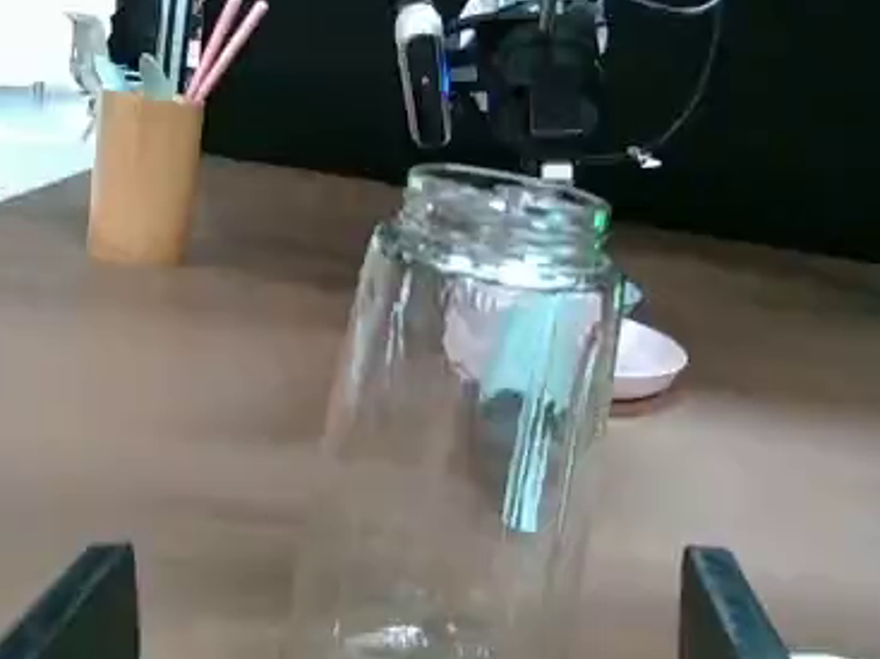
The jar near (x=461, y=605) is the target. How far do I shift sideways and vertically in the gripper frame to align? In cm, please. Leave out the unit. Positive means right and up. (0.6, -5.7)
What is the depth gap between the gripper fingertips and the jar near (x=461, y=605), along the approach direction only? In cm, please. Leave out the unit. 9.3
